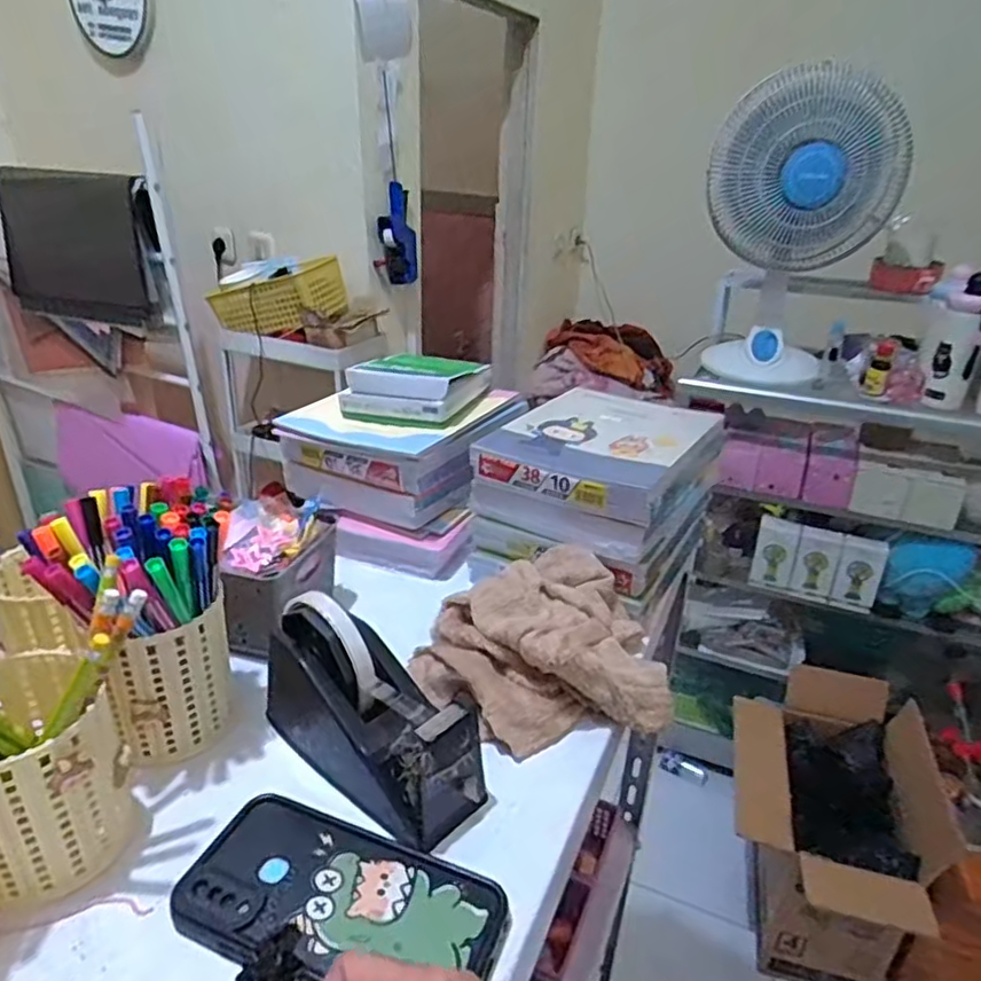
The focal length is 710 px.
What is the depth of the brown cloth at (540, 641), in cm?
52.3
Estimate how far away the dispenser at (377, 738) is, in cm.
43.4
